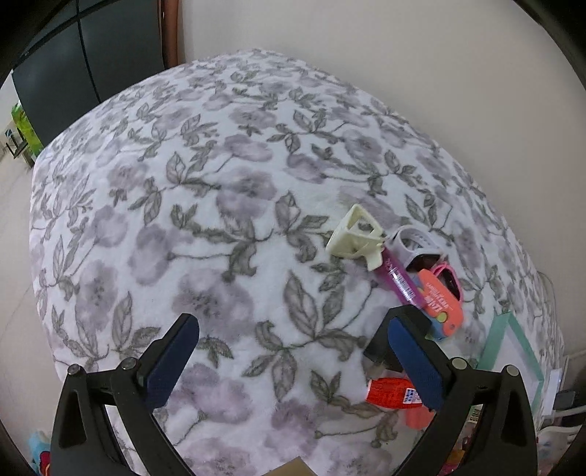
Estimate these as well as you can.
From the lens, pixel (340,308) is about 196mm away.
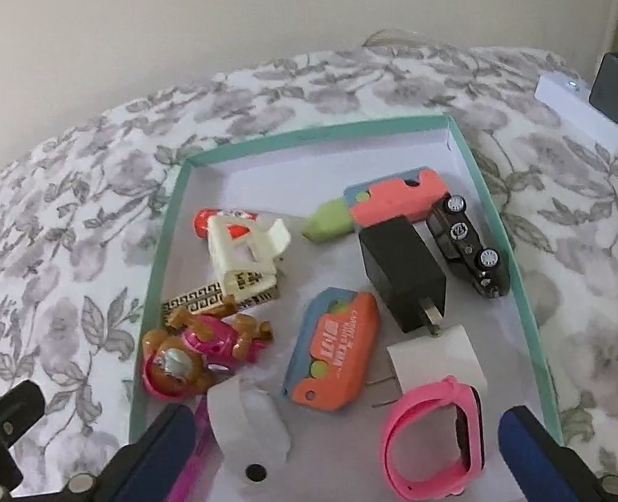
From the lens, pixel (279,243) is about 230mm away.
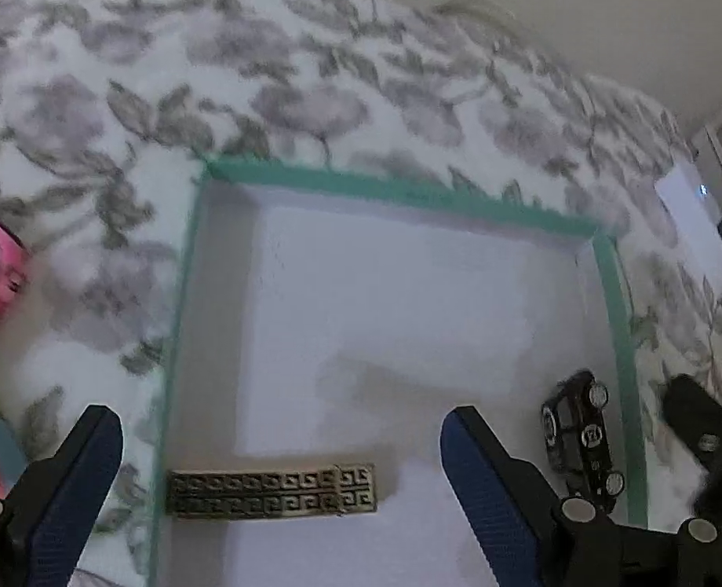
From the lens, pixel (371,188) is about 239mm away.
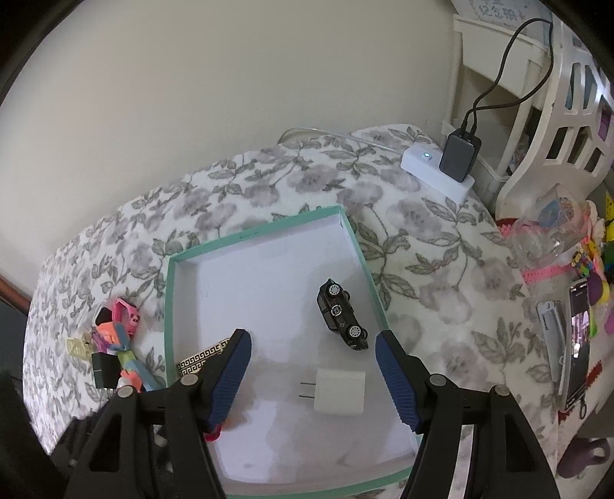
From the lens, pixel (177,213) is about 359mm away.
